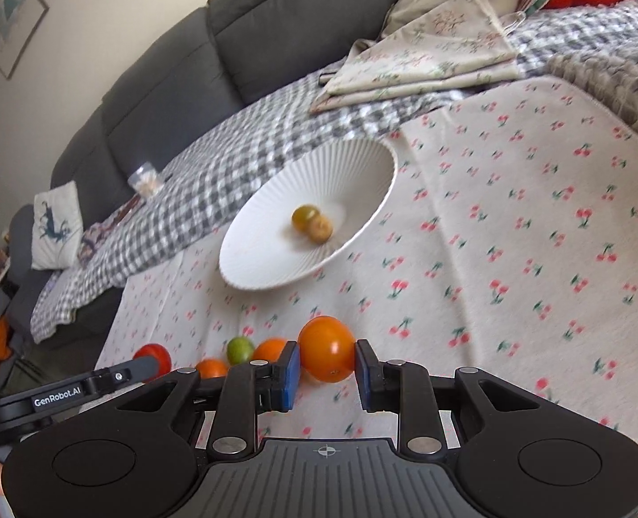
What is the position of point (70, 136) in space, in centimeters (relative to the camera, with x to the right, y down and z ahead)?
(-123.6, -61.5, 122.7)

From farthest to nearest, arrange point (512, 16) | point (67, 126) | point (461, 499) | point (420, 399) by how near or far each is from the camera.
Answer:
point (67, 126), point (512, 16), point (420, 399), point (461, 499)

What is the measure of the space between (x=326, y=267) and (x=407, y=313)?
0.348ft

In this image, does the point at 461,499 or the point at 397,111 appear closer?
the point at 461,499

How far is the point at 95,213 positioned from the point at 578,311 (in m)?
1.522

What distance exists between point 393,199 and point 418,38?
34.4 cm

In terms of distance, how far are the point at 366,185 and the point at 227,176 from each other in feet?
0.883

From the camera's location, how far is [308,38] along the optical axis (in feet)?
2.392

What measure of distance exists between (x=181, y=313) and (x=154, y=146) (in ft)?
2.793

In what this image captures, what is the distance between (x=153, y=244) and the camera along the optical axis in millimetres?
573

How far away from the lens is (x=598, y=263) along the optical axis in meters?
0.156

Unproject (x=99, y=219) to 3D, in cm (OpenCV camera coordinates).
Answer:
(-93.1, -17.2, 118.6)

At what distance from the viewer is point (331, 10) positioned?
26.68 inches

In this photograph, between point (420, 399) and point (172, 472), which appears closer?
point (172, 472)

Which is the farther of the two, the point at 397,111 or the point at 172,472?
the point at 397,111

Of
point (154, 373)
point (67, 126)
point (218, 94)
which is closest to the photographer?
point (154, 373)

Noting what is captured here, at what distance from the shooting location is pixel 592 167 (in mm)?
188

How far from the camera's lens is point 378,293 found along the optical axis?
0.845 ft

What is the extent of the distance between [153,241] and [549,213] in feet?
1.991

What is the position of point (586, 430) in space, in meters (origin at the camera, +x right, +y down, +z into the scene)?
(0.057, 0.036, 0.046)

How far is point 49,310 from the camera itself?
0.912m

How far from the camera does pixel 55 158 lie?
1.297 m

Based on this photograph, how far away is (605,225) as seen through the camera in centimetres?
16.4
